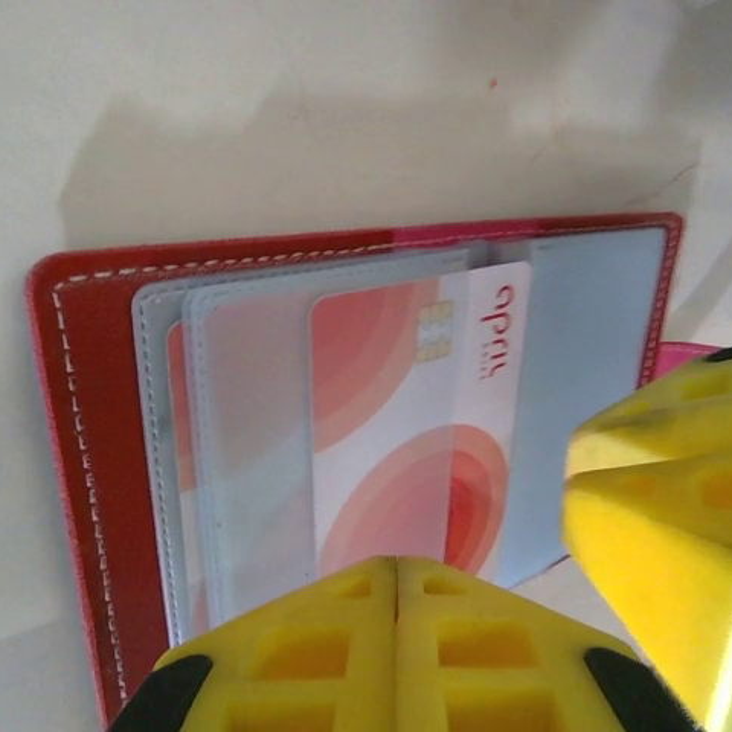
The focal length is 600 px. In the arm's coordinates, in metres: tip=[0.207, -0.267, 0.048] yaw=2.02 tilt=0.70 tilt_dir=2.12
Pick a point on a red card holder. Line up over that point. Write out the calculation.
Red card holder: at (80, 290)
Going straight down, the gripper lands at: (314, 518)
Offset right in the image ≈ -0.030 m
Offset up in the image ≈ 0.048 m
Image right, in the arm's axes = (cos(yaw), sin(yaw)) = (cos(2.02), sin(2.02)) = (-0.434, 0.901)
Image up, in the arm's axes = (-sin(yaw), cos(yaw)) = (-0.901, -0.434)
Move = offset right × image right + offset up × image up = -0.030 × (-0.434, 0.901) + 0.048 × (-0.901, -0.434) = (-0.030, -0.048) m
New position = tip + move = (0.207, -0.267) + (-0.030, -0.048) = (0.177, -0.315) m
Distance to move = √((-0.030)² + (-0.048)²) = 0.057 m
Lined up already (within 0.02 m)? 0.057 ≥ 0.02, so no
